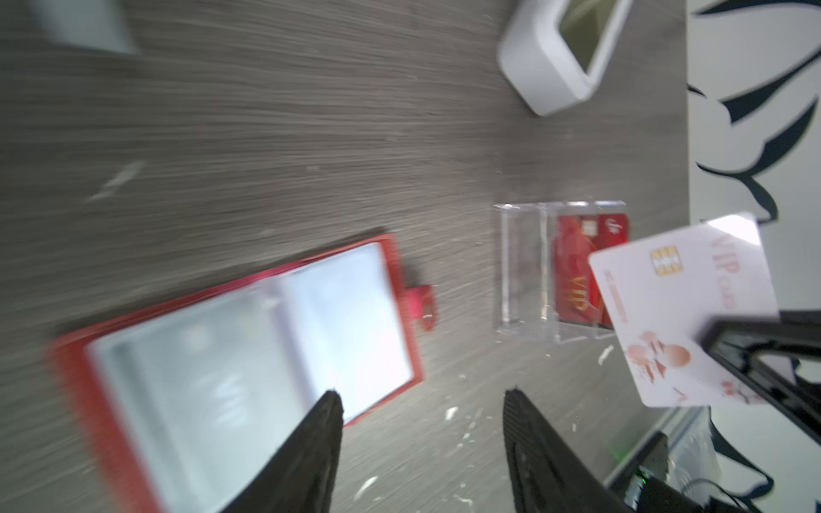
<question>If the camera faces along -z, as in OpenGL, which would have the larger z coordinate, the red credit card @ (577, 271) or the whitish-pink VIP credit card @ (684, 310)?</question>
<answer>The whitish-pink VIP credit card.</answer>
<question>In a horizontally flipped, selfie-style version of this photo, is the whitish-pink VIP credit card @ (684, 310) on the left or right?</question>
<answer>Left.</answer>
